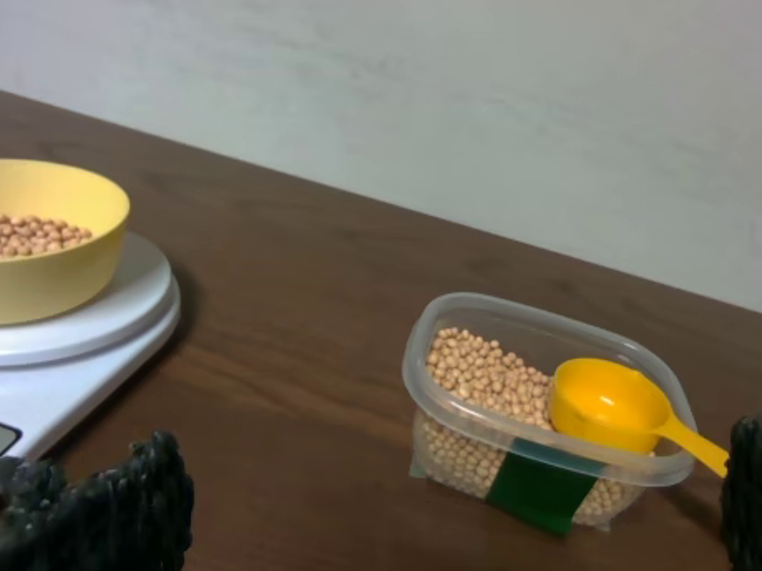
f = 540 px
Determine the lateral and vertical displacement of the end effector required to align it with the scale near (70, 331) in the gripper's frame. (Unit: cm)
It's 19.8cm to the left and 6.2cm down in the gripper's frame.
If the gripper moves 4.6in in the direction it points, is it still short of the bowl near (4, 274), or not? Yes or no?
yes
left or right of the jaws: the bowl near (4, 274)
The answer is left.
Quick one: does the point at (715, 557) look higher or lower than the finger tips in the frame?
In the frame, the point at (715, 557) appears lower than the finger tips.
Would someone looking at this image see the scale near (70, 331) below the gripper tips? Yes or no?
No.
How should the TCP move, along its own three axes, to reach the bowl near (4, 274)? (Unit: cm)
In the end effector's frame, the offset from the fingertips to the bowl near (4, 274) is 20.3cm to the left, 2.1cm down and 15.2cm forward.
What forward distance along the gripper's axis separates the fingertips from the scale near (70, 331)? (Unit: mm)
173mm along the approach axis.
